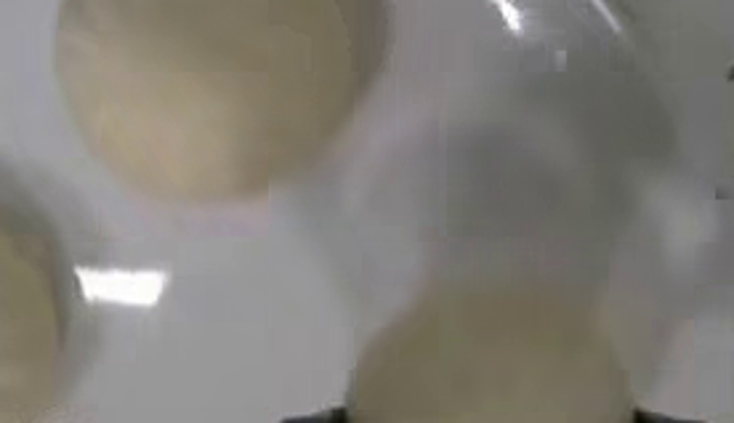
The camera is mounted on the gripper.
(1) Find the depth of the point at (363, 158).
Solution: about 10.6 in
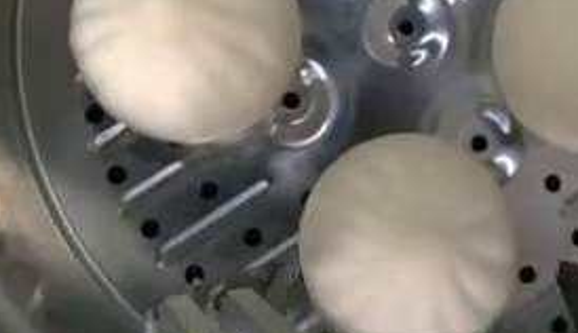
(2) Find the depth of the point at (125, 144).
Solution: about 10.5 in
